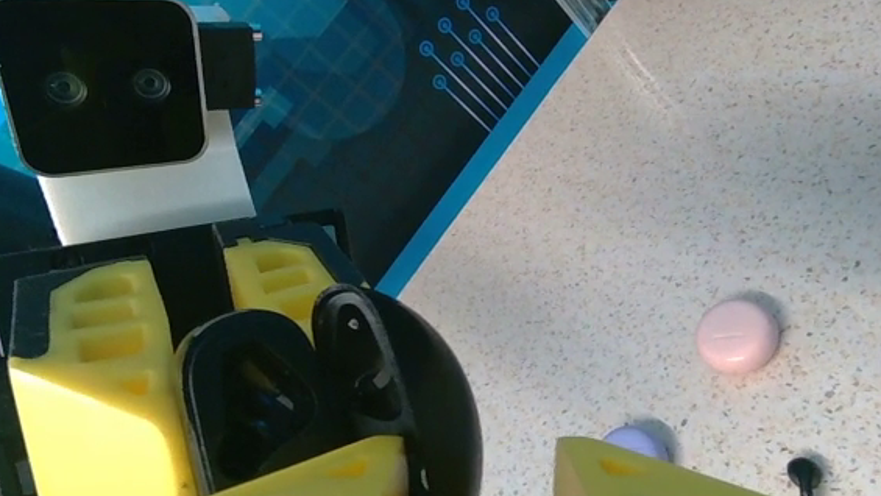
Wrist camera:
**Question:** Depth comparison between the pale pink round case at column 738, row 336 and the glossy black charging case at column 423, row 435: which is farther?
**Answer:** The pale pink round case

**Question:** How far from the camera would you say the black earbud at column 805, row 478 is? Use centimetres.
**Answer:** Approximately 31.1 centimetres

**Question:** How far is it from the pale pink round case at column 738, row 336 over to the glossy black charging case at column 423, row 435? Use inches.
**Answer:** Approximately 13.0 inches

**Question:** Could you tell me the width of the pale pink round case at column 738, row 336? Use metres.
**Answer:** Approximately 0.048 metres

